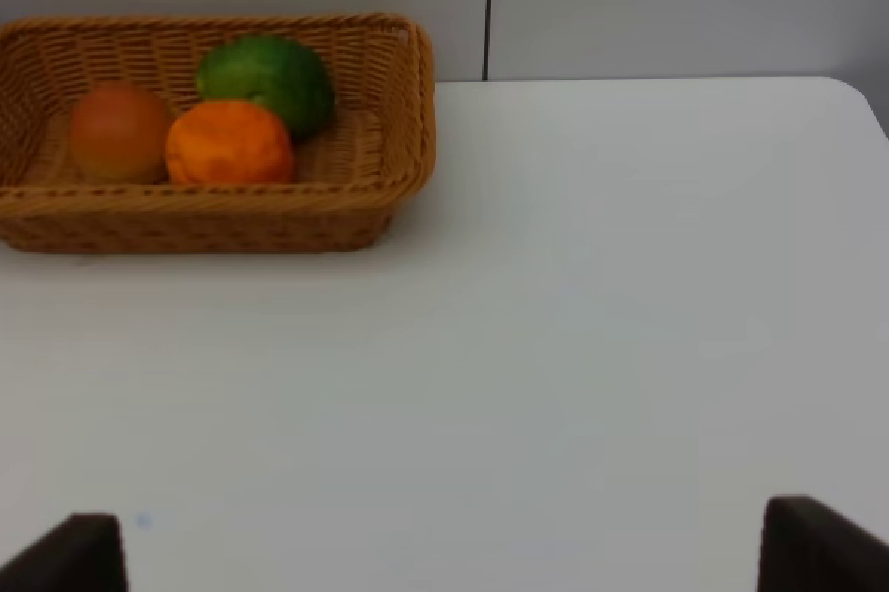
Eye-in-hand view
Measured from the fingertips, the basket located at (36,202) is 43.6cm away.
